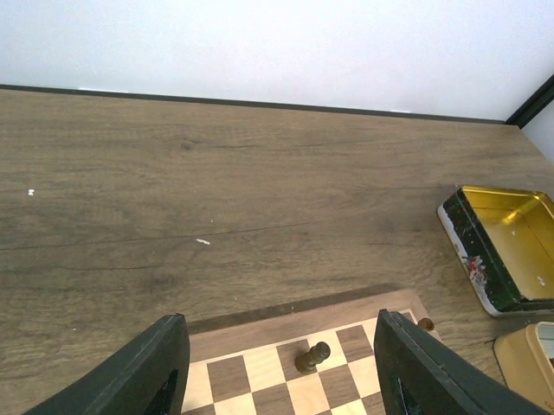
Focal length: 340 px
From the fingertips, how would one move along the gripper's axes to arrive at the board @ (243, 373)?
Roughly 0.031 m to the left, 0.168 m down and 0.124 m forward.
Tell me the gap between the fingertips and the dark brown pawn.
The fingertips are 0.205 m from the dark brown pawn.
